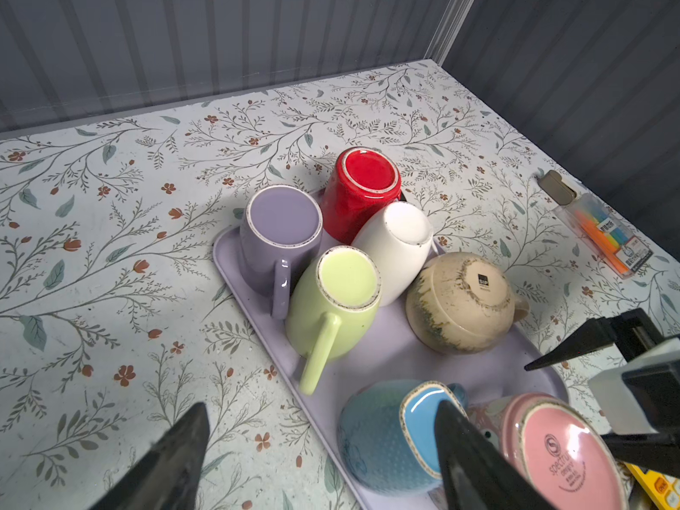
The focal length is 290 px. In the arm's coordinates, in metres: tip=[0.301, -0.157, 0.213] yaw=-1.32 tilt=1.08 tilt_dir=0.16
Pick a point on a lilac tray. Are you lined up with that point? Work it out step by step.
Lilac tray: at (387, 355)
Where the gripper would land if lowered straight down: (278, 451)
Error right in the picture ≈ 0.113 m
Error up in the picture ≈ 0.084 m
Picture right, in the arm's axes = (cos(yaw), sin(yaw)) = (cos(-1.32), sin(-1.32)) = (0.248, -0.969)
Picture up, in the arm's axes = (-sin(yaw), cos(yaw)) = (0.969, 0.248)
Move = error right × picture right + error up × picture up = 0.113 × (0.248, -0.969) + 0.084 × (0.969, 0.248) = (0.109, -0.089) m
Goal = tip + move = (0.301, -0.157) + (0.109, -0.089) = (0.410, -0.246) m
Length of the move = √(0.109² + (-0.089)²) = 0.141 m
Lined up (within 0.02 m)? 0.141 ≥ 0.02, so no
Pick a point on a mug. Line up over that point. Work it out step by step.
Mug: at (336, 298)
Where the gripper would land if lowered straight down: (278, 451)
Error right in the picture ≈ 0.030 m
Error up in the picture ≈ 0.090 m
Picture right, in the arm's axes = (cos(yaw), sin(yaw)) = (cos(-1.32), sin(-1.32)) = (0.248, -0.969)
Picture up, in the arm's axes = (-sin(yaw), cos(yaw)) = (0.969, 0.248)
Move = error right × picture right + error up × picture up = 0.030 × (0.248, -0.969) + 0.090 × (0.969, 0.248) = (0.095, -0.007) m
Goal = tip + move = (0.301, -0.157) + (0.095, -0.007) = (0.396, -0.164) m
Length of the move = √(0.095² + (-0.007)²) = 0.095 m
Already lined up (within 0.02 m)? 0.095 ≥ 0.02, so no
